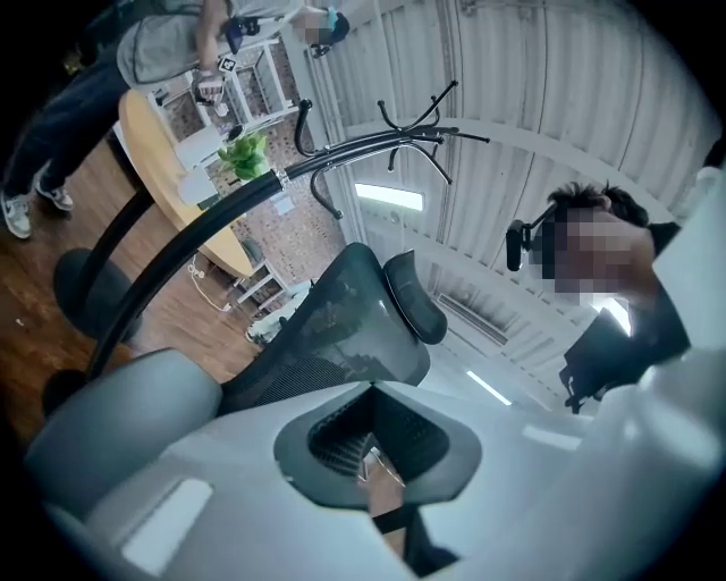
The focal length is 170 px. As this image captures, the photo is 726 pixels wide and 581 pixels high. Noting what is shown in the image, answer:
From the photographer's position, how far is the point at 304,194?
2503 mm

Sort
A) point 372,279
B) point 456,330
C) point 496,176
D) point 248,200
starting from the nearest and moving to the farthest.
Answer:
point 248,200 < point 372,279 < point 496,176 < point 456,330

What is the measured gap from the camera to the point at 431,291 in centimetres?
333.6

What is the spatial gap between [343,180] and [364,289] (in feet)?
9.409

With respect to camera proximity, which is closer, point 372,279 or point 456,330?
point 372,279

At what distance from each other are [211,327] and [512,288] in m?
3.371

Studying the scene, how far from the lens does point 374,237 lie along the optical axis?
3.398m

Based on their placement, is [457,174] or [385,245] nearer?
[457,174]

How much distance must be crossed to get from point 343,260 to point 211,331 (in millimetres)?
1655

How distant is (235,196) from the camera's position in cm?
24.5

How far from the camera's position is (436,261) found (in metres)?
2.440

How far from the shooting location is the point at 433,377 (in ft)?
12.065

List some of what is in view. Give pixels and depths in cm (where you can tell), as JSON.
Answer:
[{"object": "headrest", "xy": [411, 296], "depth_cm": 48.2}, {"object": "coat rack", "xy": [420, 126]}]

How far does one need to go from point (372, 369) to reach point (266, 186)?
0.456 m

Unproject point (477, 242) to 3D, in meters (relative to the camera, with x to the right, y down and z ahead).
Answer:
(1.384, -0.656, 1.948)

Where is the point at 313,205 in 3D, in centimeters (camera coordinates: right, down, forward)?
(-98.1, -152.9, 272.4)

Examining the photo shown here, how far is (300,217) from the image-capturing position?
265.2cm

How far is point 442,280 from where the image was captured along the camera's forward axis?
114.08 inches
